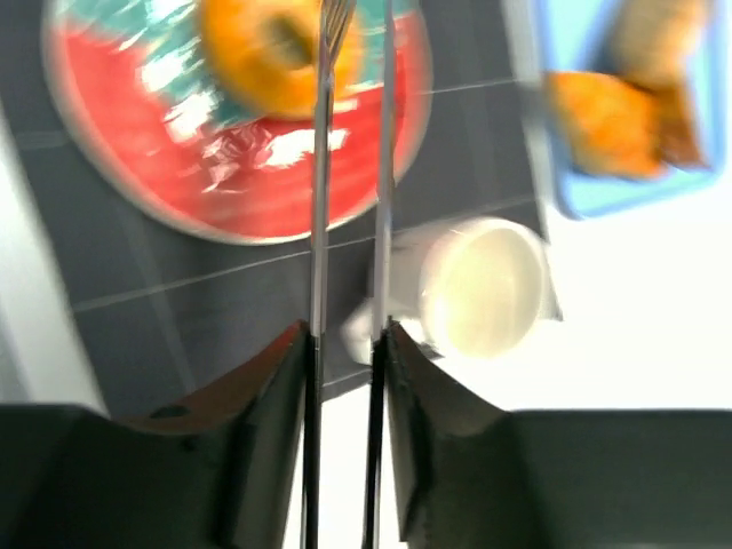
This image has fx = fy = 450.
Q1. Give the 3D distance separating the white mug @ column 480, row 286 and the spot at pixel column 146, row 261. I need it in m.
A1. 0.206

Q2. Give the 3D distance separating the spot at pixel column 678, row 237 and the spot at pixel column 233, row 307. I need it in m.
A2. 0.443

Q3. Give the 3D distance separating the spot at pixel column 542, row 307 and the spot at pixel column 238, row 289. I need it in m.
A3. 0.193

